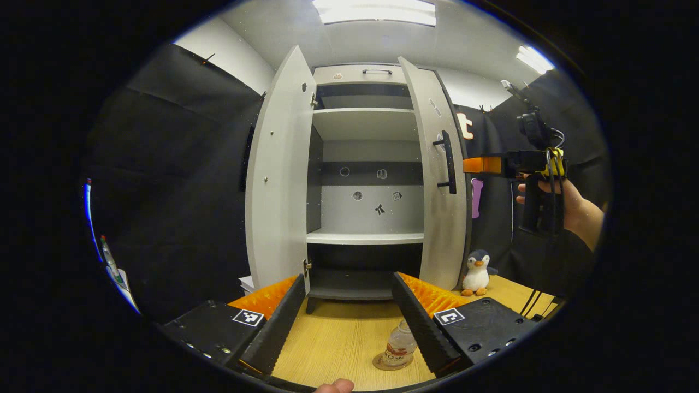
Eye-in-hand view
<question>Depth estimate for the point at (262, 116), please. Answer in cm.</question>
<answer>Looks like 22.5 centimeters.</answer>
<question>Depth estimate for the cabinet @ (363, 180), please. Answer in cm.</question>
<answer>Looks like 71.2 centimeters.</answer>
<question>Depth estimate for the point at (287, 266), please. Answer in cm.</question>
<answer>Looks like 32.0 centimeters.</answer>
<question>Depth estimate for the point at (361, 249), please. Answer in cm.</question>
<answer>Looks like 69.6 centimeters.</answer>
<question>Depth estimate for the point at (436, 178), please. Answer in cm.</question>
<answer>Looks like 29.6 centimeters.</answer>
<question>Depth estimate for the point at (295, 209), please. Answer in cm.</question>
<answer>Looks like 38.6 centimeters.</answer>
